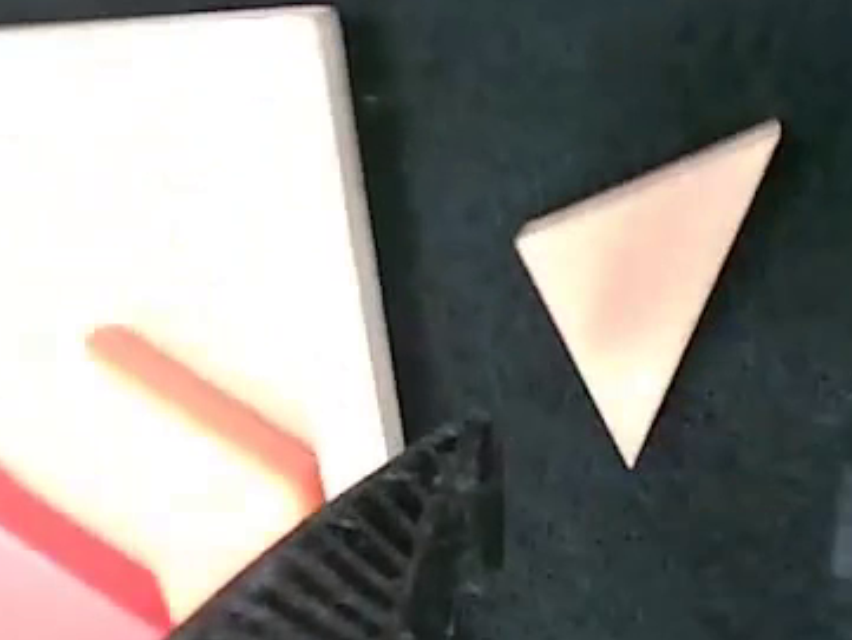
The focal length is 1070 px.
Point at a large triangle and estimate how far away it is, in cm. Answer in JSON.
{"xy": [624, 263], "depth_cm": 13.5}
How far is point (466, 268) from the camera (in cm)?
13.8
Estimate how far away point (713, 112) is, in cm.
12.8
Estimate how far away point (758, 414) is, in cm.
14.5
